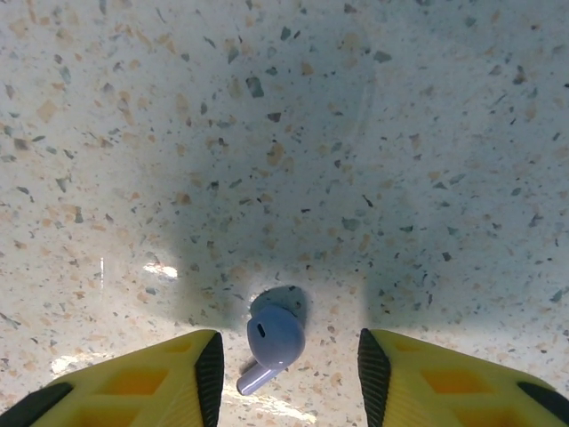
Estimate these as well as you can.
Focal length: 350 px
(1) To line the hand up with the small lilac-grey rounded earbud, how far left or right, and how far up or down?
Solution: Left by 4 millimeters and up by 5 millimeters.
